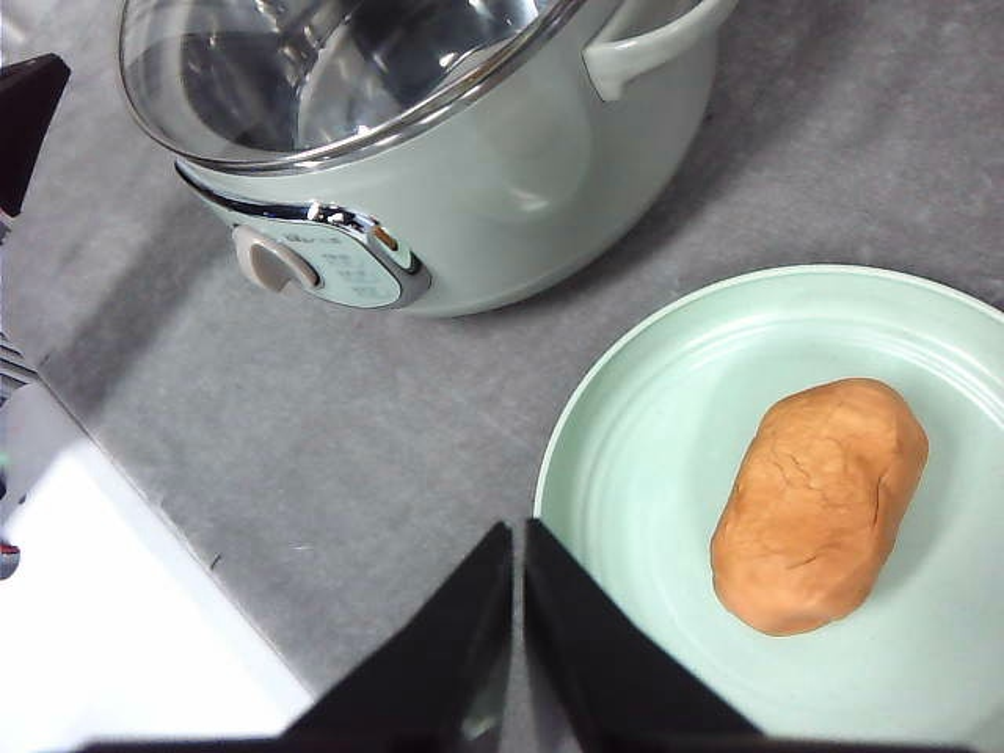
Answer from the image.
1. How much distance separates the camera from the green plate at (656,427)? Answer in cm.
29.9 cm
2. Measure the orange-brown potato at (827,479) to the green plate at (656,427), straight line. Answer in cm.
8.9 cm
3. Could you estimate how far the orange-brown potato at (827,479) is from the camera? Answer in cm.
21.9 cm
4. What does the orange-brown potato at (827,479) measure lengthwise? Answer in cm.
8.8 cm
